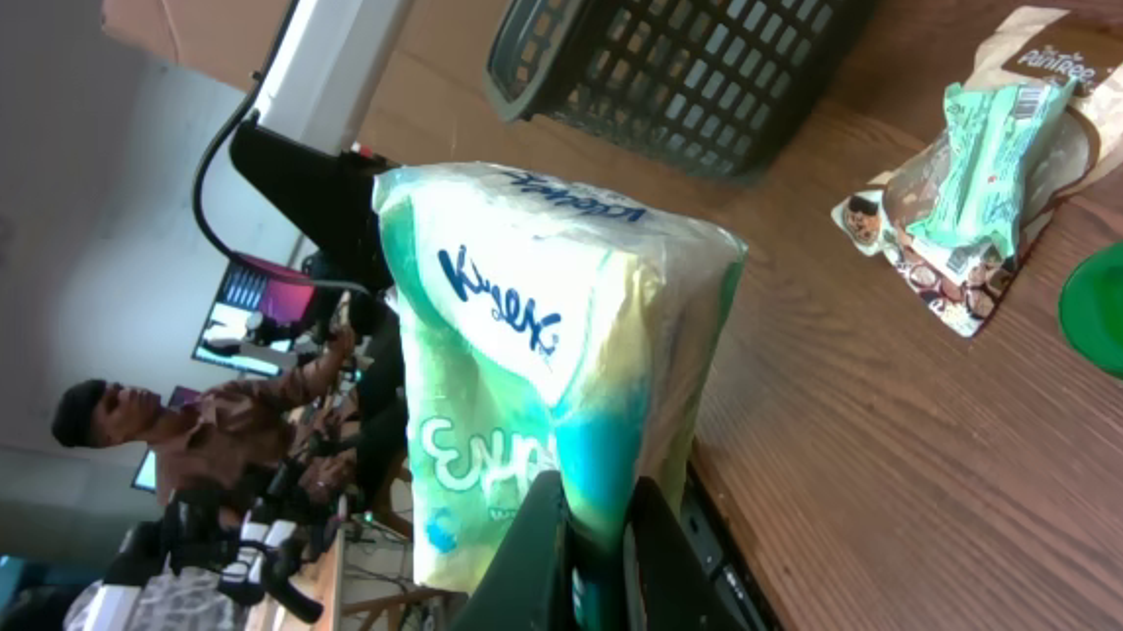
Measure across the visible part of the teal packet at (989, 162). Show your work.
Physical span: about 11.2 cm
Endpoints: (966, 245), (1010, 87)
Apparent span = sqrt((1010 - 966)^2 + (245 - 87)^2) = 164 px
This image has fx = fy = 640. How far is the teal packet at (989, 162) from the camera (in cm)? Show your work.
Depth = focal length * physical span / apparent span = 640 * 11.2 / 164 = 43.7 cm
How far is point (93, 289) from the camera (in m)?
3.587
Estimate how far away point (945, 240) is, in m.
0.420
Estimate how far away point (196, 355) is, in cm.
340.2
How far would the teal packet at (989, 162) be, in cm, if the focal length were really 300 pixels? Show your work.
Depth = focal length * physical span / apparent span = 300 * 11.2 / 164 = 20.5 cm
